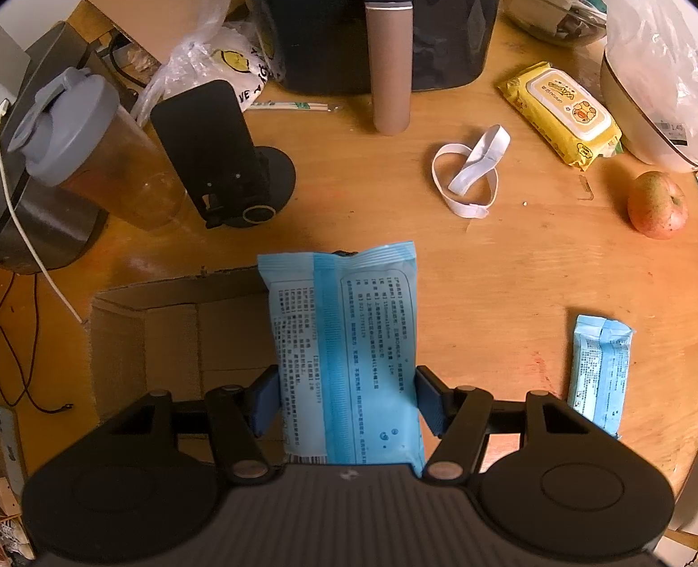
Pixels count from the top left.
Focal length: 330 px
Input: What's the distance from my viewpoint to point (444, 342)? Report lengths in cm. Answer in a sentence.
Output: Measured from the camera, point (444, 342) is 26.4 centimeters away.
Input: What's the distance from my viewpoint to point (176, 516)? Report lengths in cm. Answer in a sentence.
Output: Measured from the camera, point (176, 516) is 3.9 centimeters away.
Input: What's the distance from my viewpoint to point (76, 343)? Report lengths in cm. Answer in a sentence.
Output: Measured from the camera, point (76, 343) is 29.1 centimeters away.
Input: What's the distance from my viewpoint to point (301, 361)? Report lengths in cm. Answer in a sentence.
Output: Measured from the camera, point (301, 361) is 12.5 centimeters away.
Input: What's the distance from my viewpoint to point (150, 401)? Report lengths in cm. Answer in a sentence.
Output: Measured from the camera, point (150, 401) is 7.5 centimeters away.
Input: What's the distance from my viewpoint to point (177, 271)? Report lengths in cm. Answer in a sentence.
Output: Measured from the camera, point (177, 271) is 29.7 centimeters away.
